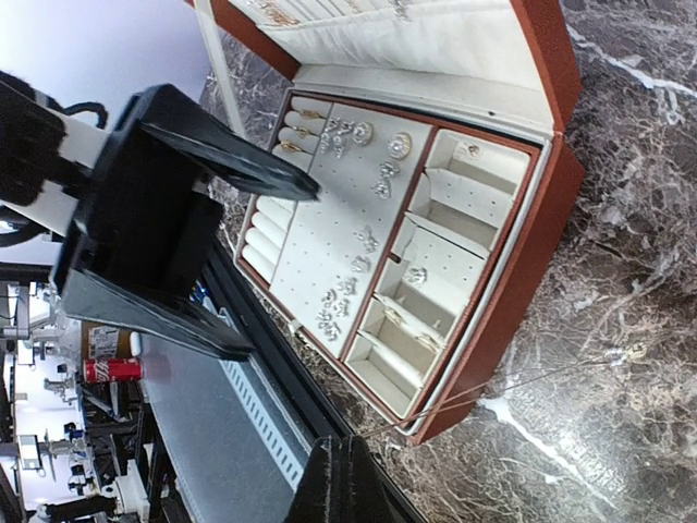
Q1. The spot at (642, 191) — depth?
[A] 316 millimeters
[B] 658 millimeters
[C] 152 millimeters
[D] 73 millimeters
A1. [C] 152 millimeters

Q2. The spot at (632, 136) — depth?
[A] 76 millimeters
[B] 154 millimeters
A2. [B] 154 millimeters

Q3. The spot at (168, 170) — depth?
[A] 106 millimeters
[B] 75 millimeters
[C] 149 millimeters
A3. [C] 149 millimeters

Q4. The spot at (454, 20) — depth?
[A] 71 millimeters
[B] 131 millimeters
[C] 39 millimeters
[D] 21 millimeters
A4. [B] 131 millimeters

Q5. The spot at (631, 409) — depth?
[A] 216 millimeters
[B] 147 millimeters
[C] 68 millimeters
[D] 100 millimeters
A5. [B] 147 millimeters

Q6. The spot at (47, 119) — depth?
[A] 201 millimeters
[B] 95 millimeters
A6. [B] 95 millimeters

Q7. Estimate the distance between the camera and the spot at (550, 232).
[A] 170 millimeters
[B] 241 millimeters
A7. [A] 170 millimeters

